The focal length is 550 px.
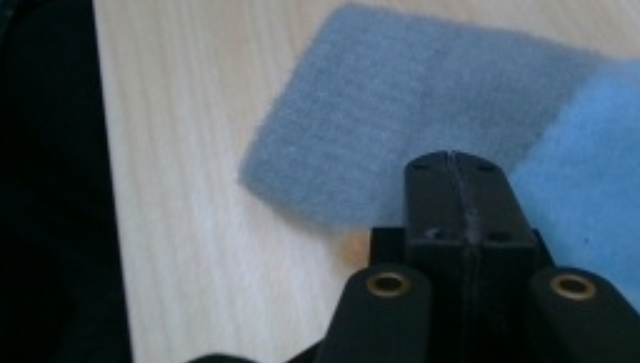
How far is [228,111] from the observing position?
0.15 metres

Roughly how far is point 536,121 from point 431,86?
0.083 ft

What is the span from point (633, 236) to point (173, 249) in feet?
0.34

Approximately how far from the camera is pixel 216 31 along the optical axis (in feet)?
0.55

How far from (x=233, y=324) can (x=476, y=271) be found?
0.225 feet

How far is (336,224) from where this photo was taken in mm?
124

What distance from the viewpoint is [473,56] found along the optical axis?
0.13 m

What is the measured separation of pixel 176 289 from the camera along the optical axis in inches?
5.24

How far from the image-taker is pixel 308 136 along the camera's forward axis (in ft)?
0.45

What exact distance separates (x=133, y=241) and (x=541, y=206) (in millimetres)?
98

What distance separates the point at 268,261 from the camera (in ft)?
0.42

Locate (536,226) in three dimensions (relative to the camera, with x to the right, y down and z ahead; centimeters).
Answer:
(3.8, 0.8, 9.3)

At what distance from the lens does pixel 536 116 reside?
11.8 cm

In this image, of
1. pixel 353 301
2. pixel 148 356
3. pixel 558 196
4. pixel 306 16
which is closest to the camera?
pixel 353 301

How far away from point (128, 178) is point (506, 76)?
10.1 centimetres

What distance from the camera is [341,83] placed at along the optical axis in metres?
0.14

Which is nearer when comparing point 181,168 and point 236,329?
point 236,329

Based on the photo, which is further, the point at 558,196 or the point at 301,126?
the point at 301,126

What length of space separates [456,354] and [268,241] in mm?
65

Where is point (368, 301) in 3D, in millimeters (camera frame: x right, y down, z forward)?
(6, 14, 65)

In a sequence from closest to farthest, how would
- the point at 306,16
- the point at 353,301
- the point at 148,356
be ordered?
the point at 353,301 → the point at 148,356 → the point at 306,16

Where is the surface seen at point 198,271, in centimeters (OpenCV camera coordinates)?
(-2.8, 2.1, 13.3)
